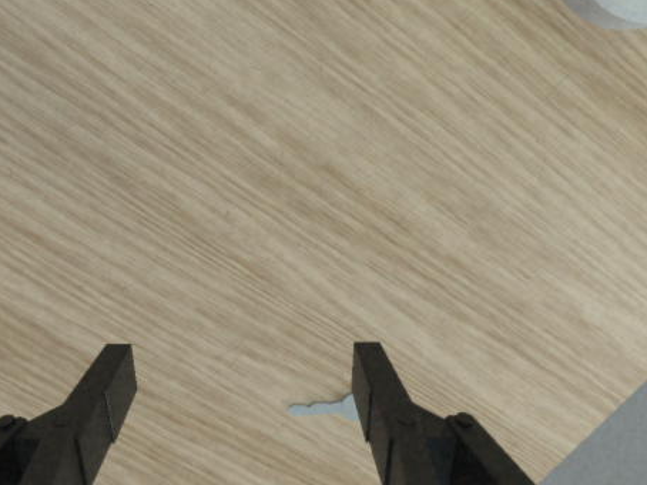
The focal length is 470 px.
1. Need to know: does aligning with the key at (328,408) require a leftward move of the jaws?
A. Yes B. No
B
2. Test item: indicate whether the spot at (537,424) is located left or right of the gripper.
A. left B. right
B
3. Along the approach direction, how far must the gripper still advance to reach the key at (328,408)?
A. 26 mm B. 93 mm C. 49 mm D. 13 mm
B
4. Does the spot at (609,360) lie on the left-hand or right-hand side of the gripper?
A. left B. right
B
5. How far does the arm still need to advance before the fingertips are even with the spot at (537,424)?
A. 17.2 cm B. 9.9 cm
B
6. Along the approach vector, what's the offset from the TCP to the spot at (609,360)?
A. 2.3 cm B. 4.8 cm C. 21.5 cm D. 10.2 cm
D
